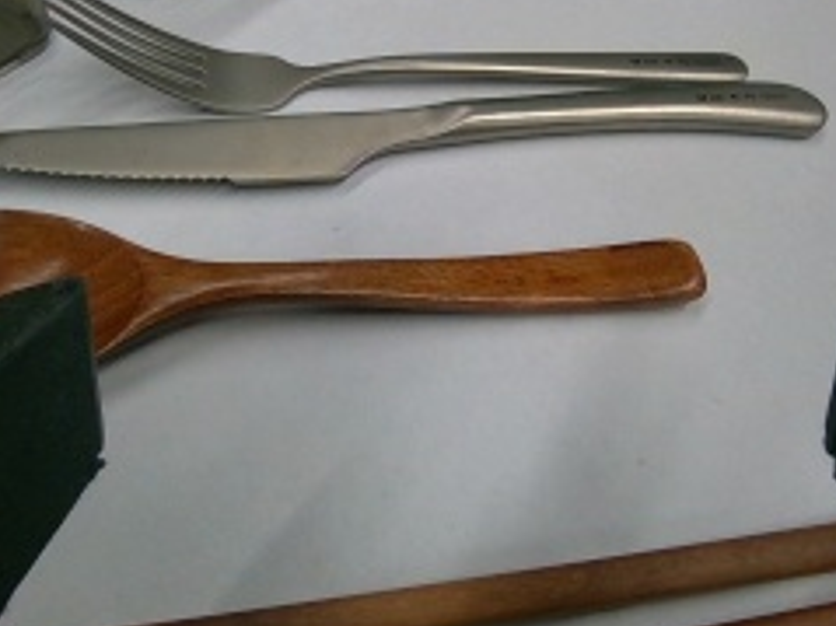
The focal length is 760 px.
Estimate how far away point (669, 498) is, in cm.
13.9
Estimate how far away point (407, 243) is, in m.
0.171
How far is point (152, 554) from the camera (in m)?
0.125
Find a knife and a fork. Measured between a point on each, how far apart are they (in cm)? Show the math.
Knife: pixel (257, 148), depth ≈ 18.0 cm
Fork: pixel (232, 82), depth ≈ 19.6 cm
Difference across the image ≈ 2.2 cm
Depth difference = 19.6 - 18.0 = 1.6 cm
Distance = √(difference across the image² + depth difference²) = √(2.2² + 1.6²) = 2.7 cm
